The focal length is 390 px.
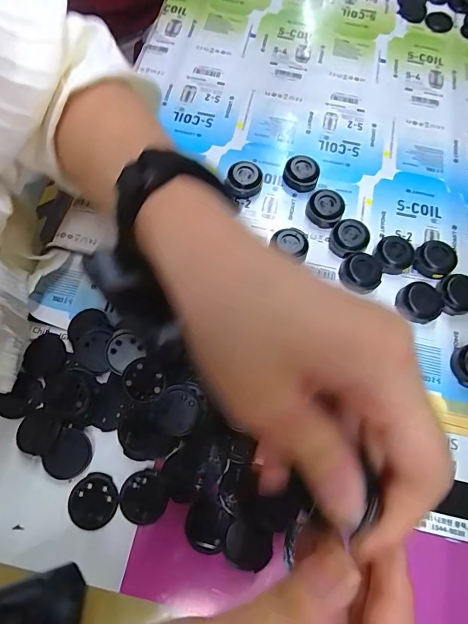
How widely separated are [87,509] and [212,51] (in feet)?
1.377

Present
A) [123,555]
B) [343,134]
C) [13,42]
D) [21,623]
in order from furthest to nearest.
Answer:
[343,134]
[123,555]
[13,42]
[21,623]

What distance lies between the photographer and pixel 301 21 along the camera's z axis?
16.40 inches

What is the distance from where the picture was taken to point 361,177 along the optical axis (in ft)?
1.116

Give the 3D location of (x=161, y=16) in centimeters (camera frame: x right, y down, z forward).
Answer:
(-7.6, -31.0, 40.8)

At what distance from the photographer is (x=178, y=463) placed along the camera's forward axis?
247 millimetres

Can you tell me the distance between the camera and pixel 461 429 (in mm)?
261

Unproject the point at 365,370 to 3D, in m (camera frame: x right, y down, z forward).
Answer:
(0.036, 0.016, 0.105)

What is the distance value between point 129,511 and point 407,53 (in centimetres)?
48.9

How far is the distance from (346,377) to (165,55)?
1.331 ft

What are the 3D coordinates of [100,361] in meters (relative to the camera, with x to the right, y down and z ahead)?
(-0.090, 0.033, 0.262)

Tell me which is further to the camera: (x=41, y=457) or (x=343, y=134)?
(x=343, y=134)

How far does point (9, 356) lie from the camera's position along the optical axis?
21.4cm

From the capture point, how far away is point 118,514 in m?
0.242

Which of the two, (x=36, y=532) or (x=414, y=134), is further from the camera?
(x=414, y=134)

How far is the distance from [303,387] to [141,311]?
0.334 feet

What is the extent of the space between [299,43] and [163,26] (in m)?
0.142

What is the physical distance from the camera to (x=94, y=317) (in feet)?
0.897

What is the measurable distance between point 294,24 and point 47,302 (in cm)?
38.1

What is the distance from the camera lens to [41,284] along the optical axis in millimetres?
285

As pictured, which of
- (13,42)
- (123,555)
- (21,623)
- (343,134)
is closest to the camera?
(21,623)

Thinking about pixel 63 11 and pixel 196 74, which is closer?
pixel 63 11

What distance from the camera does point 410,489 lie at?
11.3 cm
